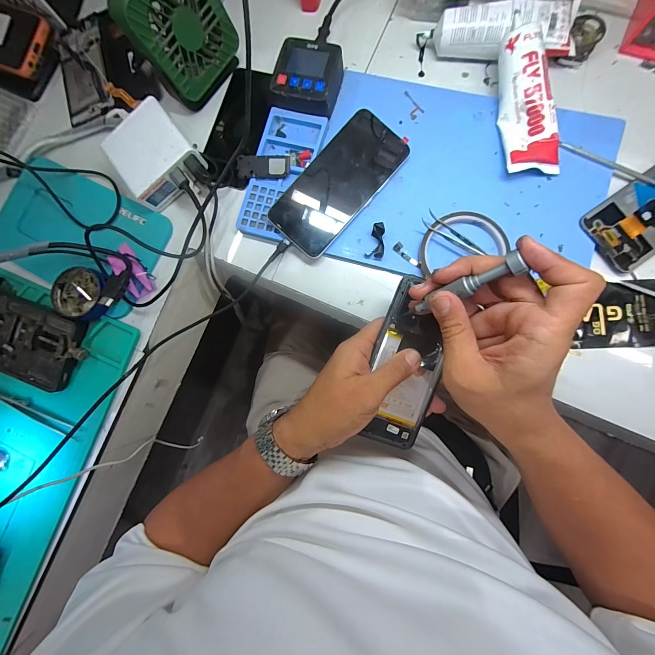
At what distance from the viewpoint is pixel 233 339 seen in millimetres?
1109

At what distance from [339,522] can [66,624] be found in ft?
0.70

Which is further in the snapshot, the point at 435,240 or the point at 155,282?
the point at 155,282

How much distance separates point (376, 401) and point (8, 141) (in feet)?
1.91

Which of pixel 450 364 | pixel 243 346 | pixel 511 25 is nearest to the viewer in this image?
pixel 450 364

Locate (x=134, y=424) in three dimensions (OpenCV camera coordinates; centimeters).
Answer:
(-25.6, 12.9, 39.7)

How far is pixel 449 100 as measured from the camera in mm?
347

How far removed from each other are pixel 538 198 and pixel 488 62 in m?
0.18

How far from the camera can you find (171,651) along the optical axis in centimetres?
17.1

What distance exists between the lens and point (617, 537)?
8.80 inches

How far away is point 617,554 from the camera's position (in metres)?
0.23

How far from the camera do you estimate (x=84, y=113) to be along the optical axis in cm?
39.9

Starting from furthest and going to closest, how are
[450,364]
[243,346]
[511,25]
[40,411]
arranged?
[243,346] → [40,411] → [511,25] → [450,364]

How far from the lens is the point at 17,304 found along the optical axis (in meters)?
0.35

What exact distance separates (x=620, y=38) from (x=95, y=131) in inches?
25.20

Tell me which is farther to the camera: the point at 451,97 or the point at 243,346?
the point at 243,346

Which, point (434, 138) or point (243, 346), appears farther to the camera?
point (243, 346)

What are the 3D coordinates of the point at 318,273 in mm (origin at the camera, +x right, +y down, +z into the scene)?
(-10, -62, 345)

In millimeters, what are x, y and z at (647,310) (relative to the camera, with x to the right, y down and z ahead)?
(328, -18, 306)

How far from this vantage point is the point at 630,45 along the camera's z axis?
332 mm

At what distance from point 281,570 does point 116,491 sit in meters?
0.34

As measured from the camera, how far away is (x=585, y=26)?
1.079 ft

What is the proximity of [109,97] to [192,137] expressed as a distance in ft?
0.41
